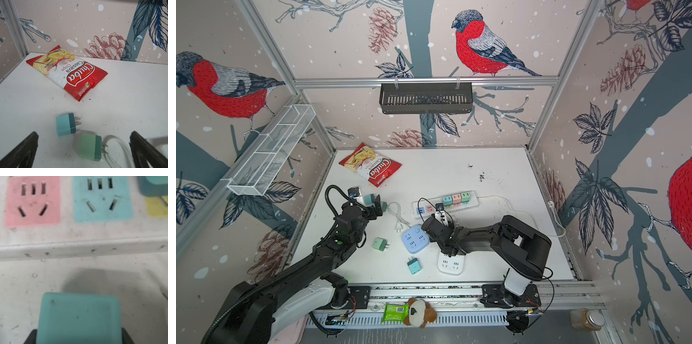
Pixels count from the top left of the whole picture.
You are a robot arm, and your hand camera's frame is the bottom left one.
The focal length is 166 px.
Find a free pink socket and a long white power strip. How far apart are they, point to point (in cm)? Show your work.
Free pink socket: pixel (33, 200), depth ≈ 10.2 cm
Long white power strip: pixel (73, 247), depth ≈ 9.6 cm
Offset in the image plane ≈ 3.7 cm
Depth offset = 10.2 - 9.6 = 0.6 cm
Straight-line distance = sqrt(offset in the image plane^2 + depth offset^2) = sqrt(3.7^2 + 0.6^2) = 3.7 cm
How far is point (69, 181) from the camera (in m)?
0.105
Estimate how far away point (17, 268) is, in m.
0.122
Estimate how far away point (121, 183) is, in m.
0.102
